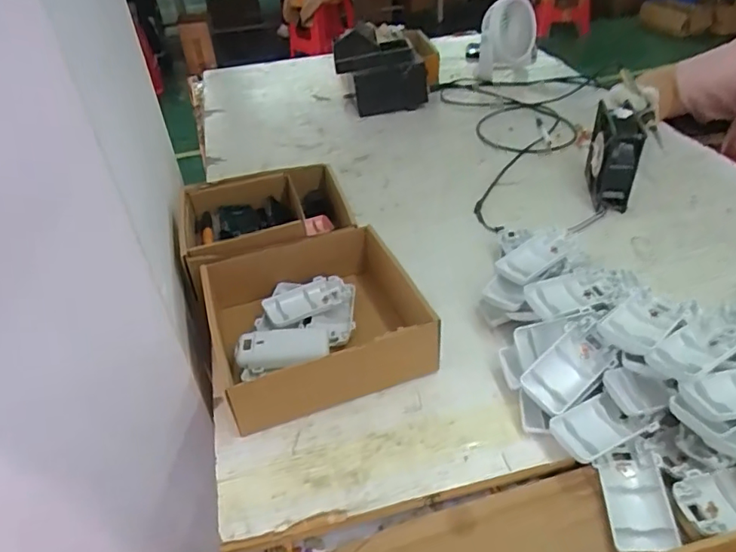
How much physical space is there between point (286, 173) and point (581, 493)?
1.760ft

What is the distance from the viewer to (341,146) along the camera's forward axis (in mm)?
953

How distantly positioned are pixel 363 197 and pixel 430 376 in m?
0.366

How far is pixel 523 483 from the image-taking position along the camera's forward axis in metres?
0.469

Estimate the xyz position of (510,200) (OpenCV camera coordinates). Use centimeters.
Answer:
(20.5, -10.8, 78.6)

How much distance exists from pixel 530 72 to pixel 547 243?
71.6 centimetres

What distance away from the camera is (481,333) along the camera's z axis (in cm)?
59.3

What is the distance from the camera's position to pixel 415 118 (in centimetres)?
101.9

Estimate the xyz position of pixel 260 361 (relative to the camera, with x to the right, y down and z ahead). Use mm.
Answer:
(-108, 86, 547)

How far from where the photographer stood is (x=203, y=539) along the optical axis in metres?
0.720

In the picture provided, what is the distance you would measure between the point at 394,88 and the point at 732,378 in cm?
76.4

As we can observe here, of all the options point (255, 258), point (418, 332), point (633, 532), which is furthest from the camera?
point (255, 258)

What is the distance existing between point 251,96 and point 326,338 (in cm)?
74.8

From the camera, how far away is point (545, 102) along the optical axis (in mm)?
1009

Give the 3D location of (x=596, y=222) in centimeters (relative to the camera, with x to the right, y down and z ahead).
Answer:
(30.5, -7.2, 72.8)

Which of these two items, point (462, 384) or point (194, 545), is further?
point (194, 545)

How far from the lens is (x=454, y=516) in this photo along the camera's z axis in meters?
0.443

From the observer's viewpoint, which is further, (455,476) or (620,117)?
(620,117)

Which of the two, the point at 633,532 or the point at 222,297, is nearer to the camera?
the point at 633,532

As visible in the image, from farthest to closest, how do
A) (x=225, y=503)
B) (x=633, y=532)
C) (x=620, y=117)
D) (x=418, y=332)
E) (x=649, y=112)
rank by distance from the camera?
(x=649, y=112), (x=620, y=117), (x=418, y=332), (x=225, y=503), (x=633, y=532)

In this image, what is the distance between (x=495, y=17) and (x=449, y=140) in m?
0.334

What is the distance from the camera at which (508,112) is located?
39.36 inches

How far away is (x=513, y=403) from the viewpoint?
50.7cm
